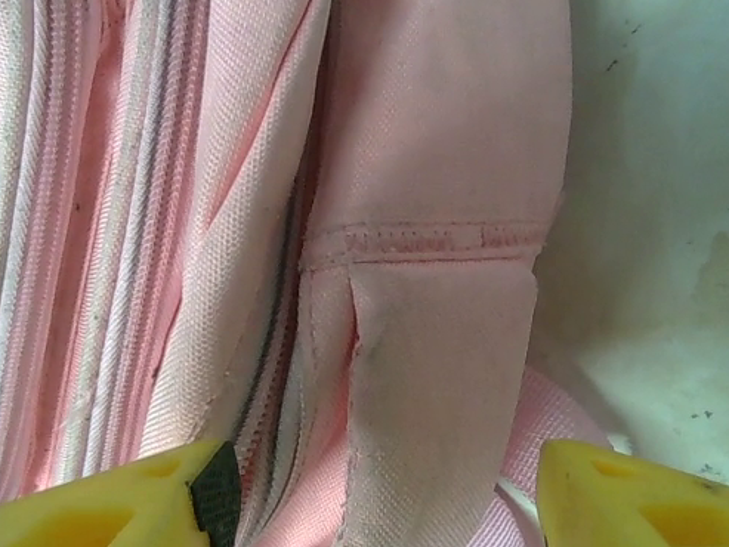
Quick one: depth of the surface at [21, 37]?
Approx. 0.111 m.
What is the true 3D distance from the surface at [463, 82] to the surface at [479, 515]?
Approx. 0.089 m.
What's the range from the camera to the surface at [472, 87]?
Approx. 0.107 m.
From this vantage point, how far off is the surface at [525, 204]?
Approx. 0.117 m.
